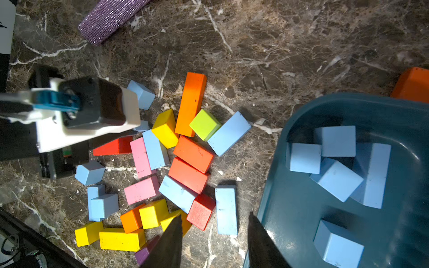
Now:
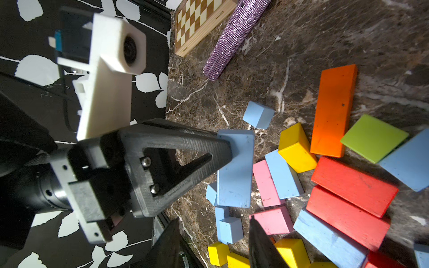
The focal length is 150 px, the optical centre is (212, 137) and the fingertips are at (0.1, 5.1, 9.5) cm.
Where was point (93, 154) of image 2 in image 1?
out of view
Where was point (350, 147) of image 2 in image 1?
[194, 130]
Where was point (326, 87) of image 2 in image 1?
[188, 85]
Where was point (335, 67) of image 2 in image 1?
[195, 72]
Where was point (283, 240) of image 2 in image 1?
[152, 202]
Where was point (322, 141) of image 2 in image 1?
[182, 124]
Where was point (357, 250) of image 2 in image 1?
[192, 196]
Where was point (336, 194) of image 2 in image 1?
[186, 162]
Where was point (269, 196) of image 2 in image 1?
[142, 169]
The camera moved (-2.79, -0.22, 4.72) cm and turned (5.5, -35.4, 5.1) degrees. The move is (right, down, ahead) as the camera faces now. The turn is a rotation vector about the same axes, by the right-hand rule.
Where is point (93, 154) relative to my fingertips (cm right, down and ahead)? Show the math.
Match in image 1: out of view, so can't triangulate
Depth ≈ 8.4 cm
Right of the camera = (x - centre x) * depth / focal length = (93 - 212) * 8.4 / 150 = -6.7 cm
Down from the camera = (y - centre y) * depth / focal length = (154 - 137) * 8.4 / 150 = 1.0 cm
From the fingertips = (right, down, depth) - fingertips = (-6.7, 1.0, 8.4) - (0.1, 5.1, 9.5) = (-6.8, -4.1, -1.1) cm
Is that point where the fingertips would close? no
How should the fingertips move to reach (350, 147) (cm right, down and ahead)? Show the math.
Match in image 1: (194, 130)
Lens distortion: small
With the camera's turn undone = (194, 130) rotated by (-5.5, 35.4, -5.1) degrees = (294, 142)
Shift in x = 294 - 350 = -56 px
Pixels from centre = 294 - 212 = 82 px
Depth = (focal length * move right - pixels from centre * move ahead) / shift = (150 * (-2.79) - 82 * 4.72) / (-56) = (-418.5 - 387.04) / (-56) = -805.54 / (-56) = 14.4 cm
Right of the camera = (x - centre x) * depth / focal length = (350 - 212) * 14.4 / 150 = 13.2 cm
Down from the camera = (y - centre y) * depth / focal length = (147 - 137) * 14.4 / 150 = 1.0 cm
From the fingertips = (right, down, depth) - fingertips = (13.2, 1.0, 14.4) - (0.1, 5.1, 9.5) = (13.1, -4.1, 4.9) cm
Is that point where the fingertips would close? no
